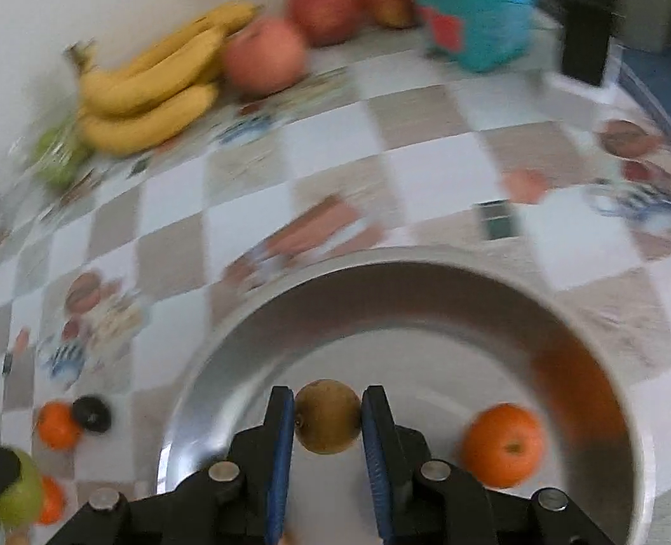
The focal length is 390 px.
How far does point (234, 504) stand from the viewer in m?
0.07

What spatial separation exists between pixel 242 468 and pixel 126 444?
0.19 meters

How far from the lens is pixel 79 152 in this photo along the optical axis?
365 mm

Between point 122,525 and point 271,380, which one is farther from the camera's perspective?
point 271,380

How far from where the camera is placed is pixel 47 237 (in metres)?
0.34

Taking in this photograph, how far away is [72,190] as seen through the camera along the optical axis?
36.9 cm

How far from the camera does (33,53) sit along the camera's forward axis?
0.32 metres

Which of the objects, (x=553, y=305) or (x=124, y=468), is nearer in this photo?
(x=553, y=305)

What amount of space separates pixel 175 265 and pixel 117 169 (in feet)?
0.56

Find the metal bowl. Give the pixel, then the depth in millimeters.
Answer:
[452,294], 182 millimeters

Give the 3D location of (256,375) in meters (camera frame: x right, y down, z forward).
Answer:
(-0.042, 0.055, 0.201)

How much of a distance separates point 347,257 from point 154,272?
0.523ft

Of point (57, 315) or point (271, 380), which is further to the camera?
point (57, 315)

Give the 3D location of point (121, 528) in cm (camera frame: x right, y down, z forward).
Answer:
(-4.3, 5.0, 5.7)

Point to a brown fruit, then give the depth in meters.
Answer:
(328, 416), 0.123 meters

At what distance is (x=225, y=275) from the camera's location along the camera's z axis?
0.809 feet

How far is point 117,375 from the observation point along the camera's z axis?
239mm

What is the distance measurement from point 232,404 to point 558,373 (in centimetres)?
16.7

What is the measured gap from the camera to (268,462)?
8.3 cm
